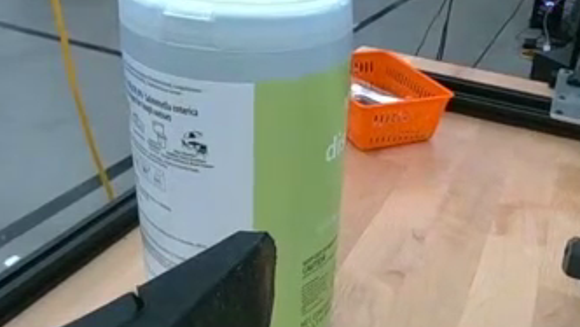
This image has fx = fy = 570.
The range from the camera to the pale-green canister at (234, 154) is 0.25 metres.
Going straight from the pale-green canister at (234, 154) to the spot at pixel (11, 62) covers 3.16 metres.
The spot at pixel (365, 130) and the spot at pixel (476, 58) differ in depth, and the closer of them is the spot at pixel (365, 130).
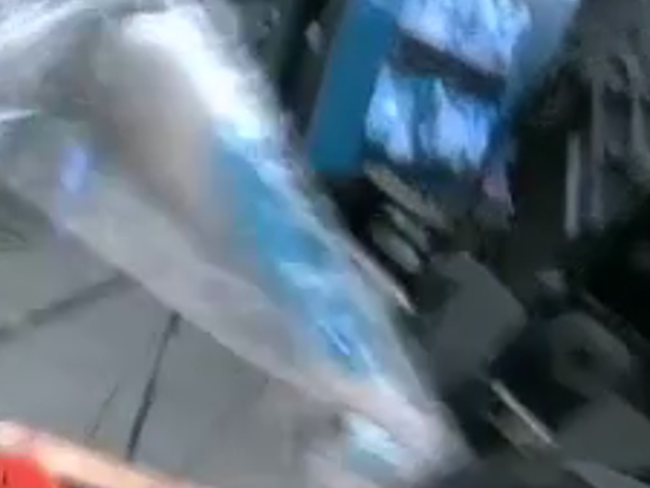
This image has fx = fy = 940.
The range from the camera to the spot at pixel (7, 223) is 5.15 metres.
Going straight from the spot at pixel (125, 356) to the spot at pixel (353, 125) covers 2.66 metres.
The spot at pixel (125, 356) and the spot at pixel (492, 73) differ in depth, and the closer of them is the spot at pixel (492, 73).
